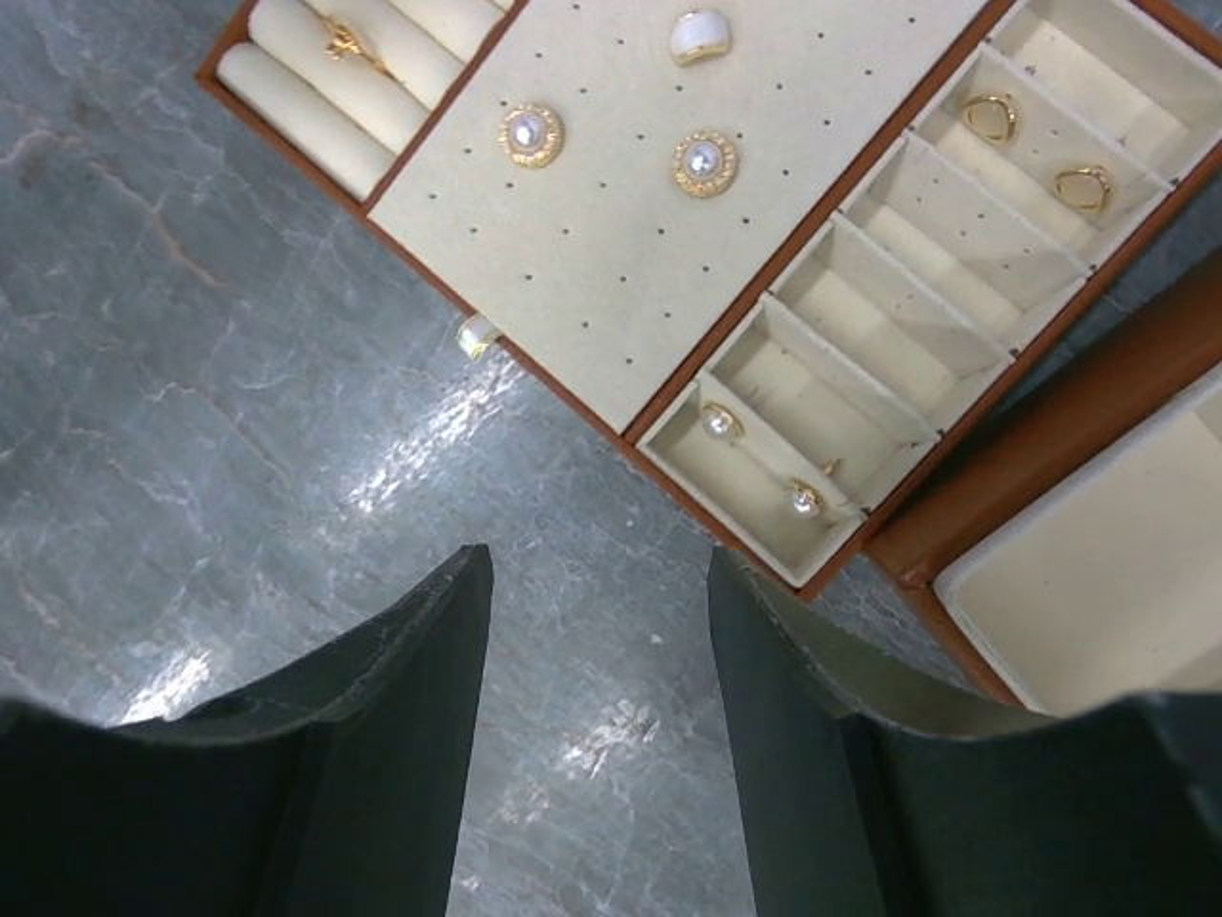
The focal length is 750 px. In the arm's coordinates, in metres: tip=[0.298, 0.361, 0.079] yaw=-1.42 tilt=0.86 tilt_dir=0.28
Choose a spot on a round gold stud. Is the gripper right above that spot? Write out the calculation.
Round gold stud: at (531, 128)
Where the gripper would land: (633, 530)
Gap right in the image ~ -0.021 m
Gap up in the image ~ 0.101 m
Image right, in the arm's axes = (cos(yaw), sin(yaw)) = (cos(-1.42), sin(-1.42)) = (0.150, -0.989)
Image up, in the arm's axes = (-sin(yaw), cos(yaw)) = (0.989, 0.150)
Move = gap right * image right + gap up * image up = -0.021 * (0.150, -0.989) + 0.101 * (0.989, 0.150) = (0.097, 0.036) m
Goal = tip + move = (0.298, 0.361) + (0.097, 0.036) = (0.395, 0.397) m
Distance to move = sqrt(0.097**2 + 0.036**2) = 0.103 m
Lined up (within 0.02 m)? 0.103 >= 0.02, so no
